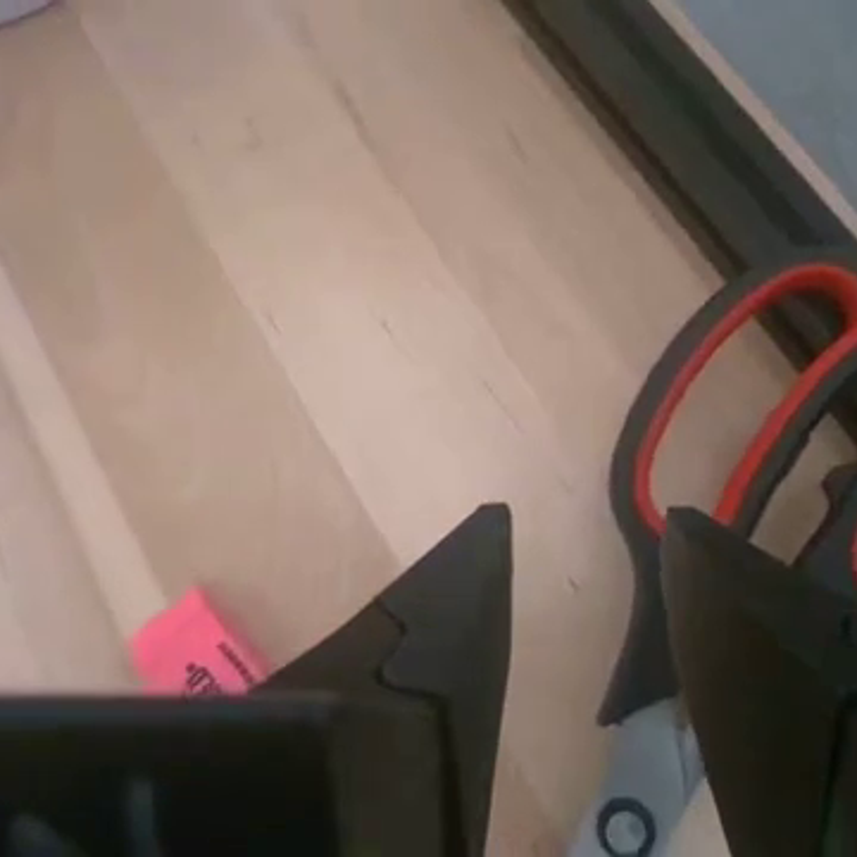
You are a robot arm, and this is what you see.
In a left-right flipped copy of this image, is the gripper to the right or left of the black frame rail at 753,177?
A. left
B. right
B.
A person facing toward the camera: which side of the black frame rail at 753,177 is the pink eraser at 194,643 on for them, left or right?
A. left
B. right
B.
